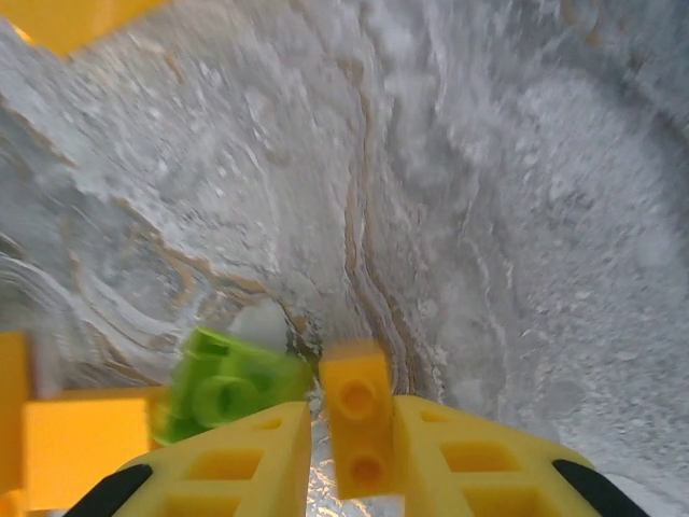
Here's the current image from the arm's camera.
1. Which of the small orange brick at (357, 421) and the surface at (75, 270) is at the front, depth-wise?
small orange brick at (357, 421)
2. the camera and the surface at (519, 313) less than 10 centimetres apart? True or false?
False
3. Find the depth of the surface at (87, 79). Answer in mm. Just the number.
146
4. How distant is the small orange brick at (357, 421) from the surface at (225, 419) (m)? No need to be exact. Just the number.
0.04
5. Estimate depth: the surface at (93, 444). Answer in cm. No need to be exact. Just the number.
12
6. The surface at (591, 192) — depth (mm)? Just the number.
133
